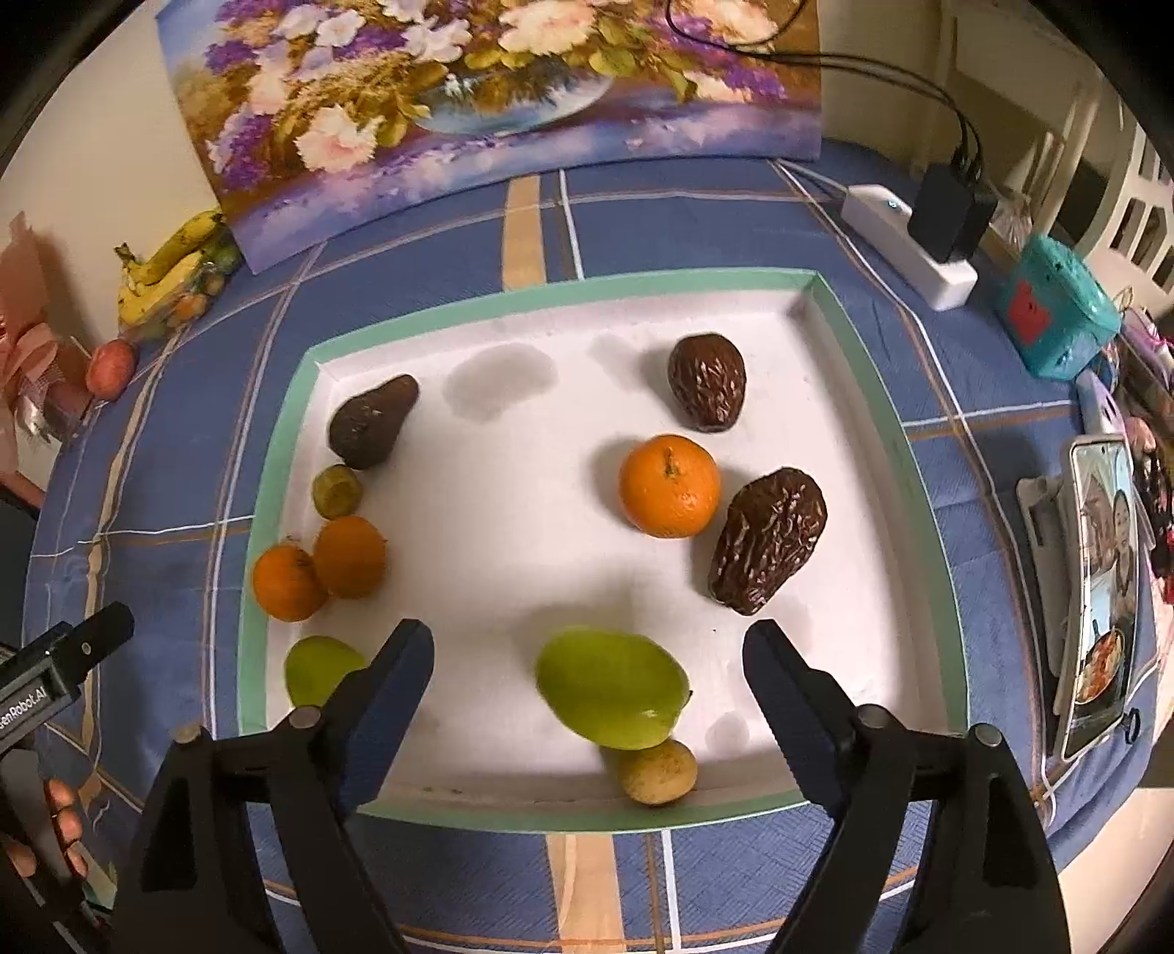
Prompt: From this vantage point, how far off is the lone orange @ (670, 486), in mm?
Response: 155 millimetres.

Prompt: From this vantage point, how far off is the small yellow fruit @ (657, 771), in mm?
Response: 127 millimetres.

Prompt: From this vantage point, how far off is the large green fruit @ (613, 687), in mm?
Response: 124 millimetres.

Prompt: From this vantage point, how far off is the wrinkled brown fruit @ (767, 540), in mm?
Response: 145 millimetres.

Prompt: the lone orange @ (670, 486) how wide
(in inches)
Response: 1.5 inches, roughly.

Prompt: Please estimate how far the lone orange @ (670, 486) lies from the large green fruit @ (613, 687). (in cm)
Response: Straight line: 7.0 centimetres.

